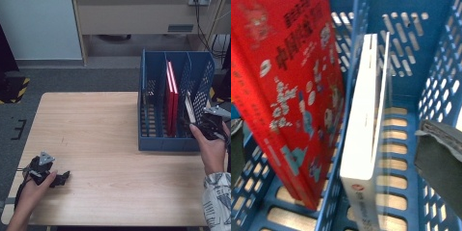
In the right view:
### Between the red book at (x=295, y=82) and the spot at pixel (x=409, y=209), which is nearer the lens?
The red book at (x=295, y=82).

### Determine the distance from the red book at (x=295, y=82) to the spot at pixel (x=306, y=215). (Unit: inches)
5.6 inches.

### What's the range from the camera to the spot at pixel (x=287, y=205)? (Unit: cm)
22.1 centimeters.

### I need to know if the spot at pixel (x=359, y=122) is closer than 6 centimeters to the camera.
No.

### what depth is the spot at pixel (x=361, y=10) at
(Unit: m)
0.179 meters.

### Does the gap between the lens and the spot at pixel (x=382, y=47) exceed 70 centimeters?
No.

